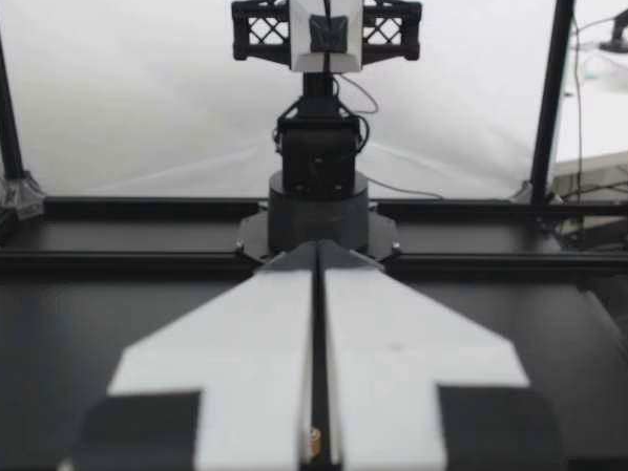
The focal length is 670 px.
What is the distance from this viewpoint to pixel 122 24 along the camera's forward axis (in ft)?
3.020

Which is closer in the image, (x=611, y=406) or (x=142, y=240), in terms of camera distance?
(x=611, y=406)

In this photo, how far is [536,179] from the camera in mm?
1000

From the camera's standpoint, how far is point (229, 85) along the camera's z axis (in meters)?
0.958

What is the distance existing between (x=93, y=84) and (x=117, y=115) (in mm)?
53

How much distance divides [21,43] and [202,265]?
42.3 centimetres

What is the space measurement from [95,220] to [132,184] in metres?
0.093

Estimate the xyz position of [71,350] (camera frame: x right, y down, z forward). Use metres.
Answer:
(-0.238, 0.114, 0.667)

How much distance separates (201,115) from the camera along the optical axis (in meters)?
0.977

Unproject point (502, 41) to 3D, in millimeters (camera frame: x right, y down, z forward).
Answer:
(265, -274, 932)

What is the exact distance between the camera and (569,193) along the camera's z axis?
1.093m

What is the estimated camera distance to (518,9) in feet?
2.993

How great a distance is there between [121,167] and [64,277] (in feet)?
0.850

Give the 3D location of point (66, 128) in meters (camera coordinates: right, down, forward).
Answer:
(-0.360, -0.156, 0.982)

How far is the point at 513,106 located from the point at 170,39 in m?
0.499

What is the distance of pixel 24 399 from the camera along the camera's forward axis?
1.980 ft

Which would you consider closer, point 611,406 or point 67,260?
point 611,406

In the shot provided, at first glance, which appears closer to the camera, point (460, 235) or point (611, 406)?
point (611, 406)

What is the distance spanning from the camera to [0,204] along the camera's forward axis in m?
0.977

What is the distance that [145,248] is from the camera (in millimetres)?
872

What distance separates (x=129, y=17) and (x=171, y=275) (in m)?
0.373
